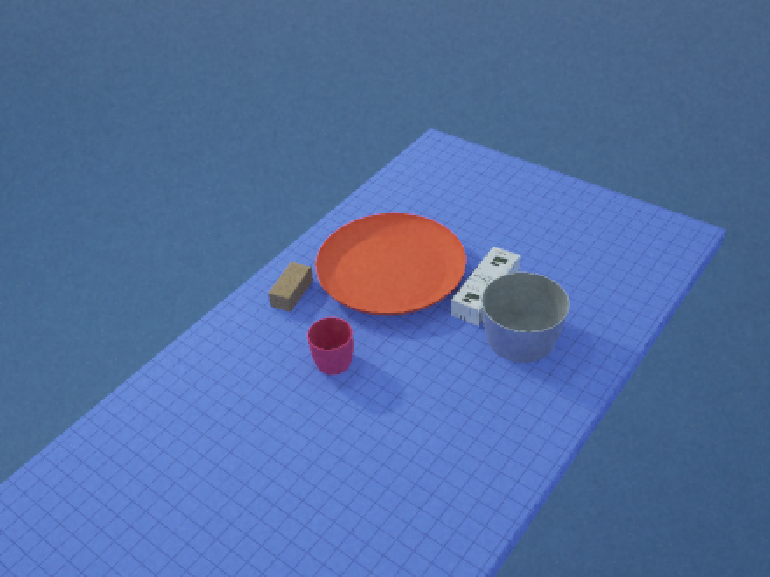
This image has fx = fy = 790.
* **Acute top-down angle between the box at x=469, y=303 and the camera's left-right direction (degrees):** 58
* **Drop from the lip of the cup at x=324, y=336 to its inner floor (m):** 0.045
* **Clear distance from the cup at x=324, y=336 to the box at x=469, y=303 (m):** 0.142
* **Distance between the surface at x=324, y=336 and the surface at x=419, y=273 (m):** 0.180
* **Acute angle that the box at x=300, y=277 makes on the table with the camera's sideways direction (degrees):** 67
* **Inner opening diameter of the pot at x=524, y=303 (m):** 0.103
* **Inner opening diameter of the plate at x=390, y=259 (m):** 0.205
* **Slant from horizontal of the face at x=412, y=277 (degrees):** 0
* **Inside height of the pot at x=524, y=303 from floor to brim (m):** 0.061
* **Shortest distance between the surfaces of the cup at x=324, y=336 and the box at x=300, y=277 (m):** 0.082
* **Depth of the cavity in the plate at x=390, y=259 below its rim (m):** 0.020
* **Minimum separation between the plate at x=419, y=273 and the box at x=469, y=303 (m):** 0.010
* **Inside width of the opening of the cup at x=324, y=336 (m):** 0.052
